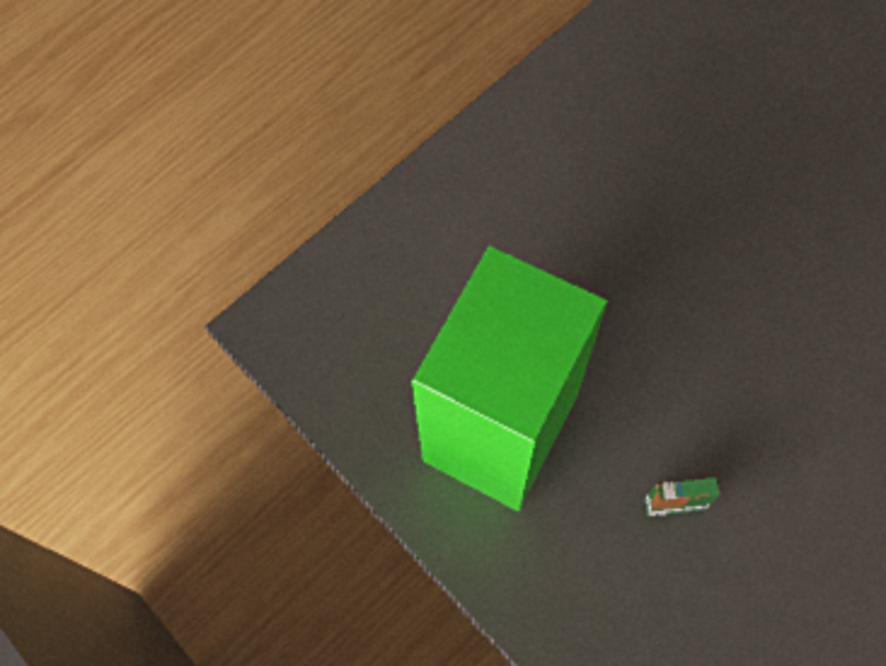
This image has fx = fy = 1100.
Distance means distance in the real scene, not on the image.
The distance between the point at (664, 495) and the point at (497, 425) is 24.0 centimetres.
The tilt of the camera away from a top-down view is 21°.
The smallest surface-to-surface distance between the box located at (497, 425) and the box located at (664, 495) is 10.0 centimetres.
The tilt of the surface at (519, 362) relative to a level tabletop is 0°.
